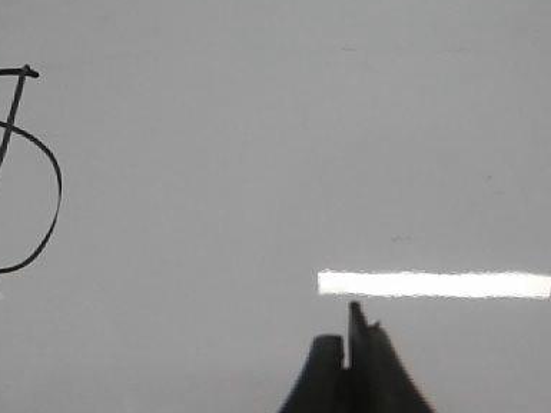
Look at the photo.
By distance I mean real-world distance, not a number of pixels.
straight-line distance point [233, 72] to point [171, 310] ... 0.124 m
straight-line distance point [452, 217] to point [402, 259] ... 0.032 m
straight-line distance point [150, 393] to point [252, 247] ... 0.083 m
